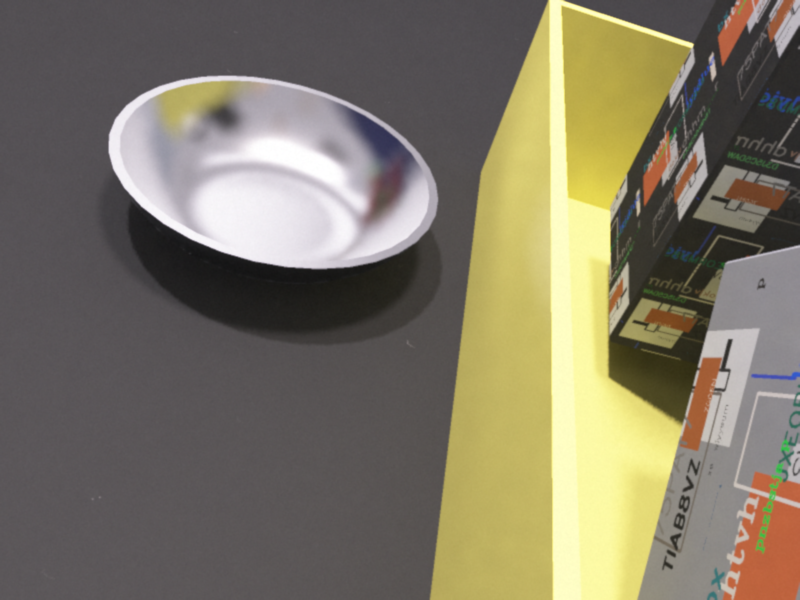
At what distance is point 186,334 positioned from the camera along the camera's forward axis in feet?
0.78

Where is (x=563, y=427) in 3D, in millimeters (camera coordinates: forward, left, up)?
(141, -27, -21)

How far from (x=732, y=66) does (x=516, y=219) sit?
2.59 inches

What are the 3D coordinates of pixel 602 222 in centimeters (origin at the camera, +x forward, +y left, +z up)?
(33.6, -8.0, 3.1)

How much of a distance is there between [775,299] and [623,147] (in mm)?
171

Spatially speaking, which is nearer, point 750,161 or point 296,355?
point 750,161

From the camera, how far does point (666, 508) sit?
186mm

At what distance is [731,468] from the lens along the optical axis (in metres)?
0.16

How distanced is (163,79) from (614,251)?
7.36 inches

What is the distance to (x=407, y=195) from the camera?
0.935 feet

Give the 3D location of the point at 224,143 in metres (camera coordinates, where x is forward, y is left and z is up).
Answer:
(0.296, 0.061, 0.055)

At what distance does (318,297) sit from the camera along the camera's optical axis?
0.862ft

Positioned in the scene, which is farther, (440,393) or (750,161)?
(440,393)

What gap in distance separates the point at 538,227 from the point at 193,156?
0.14 metres

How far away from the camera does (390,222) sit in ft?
0.92

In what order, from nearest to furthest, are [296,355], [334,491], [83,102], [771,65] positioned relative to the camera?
[771,65] → [334,491] → [296,355] → [83,102]

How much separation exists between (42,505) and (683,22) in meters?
0.51

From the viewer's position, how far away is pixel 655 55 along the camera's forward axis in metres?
0.30

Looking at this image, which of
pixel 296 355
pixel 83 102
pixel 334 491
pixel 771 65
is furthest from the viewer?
pixel 83 102

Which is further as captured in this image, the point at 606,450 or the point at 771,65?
the point at 606,450

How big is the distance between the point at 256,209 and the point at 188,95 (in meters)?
0.05

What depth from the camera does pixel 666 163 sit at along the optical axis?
0.800 feet

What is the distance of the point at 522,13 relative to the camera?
0.49 m
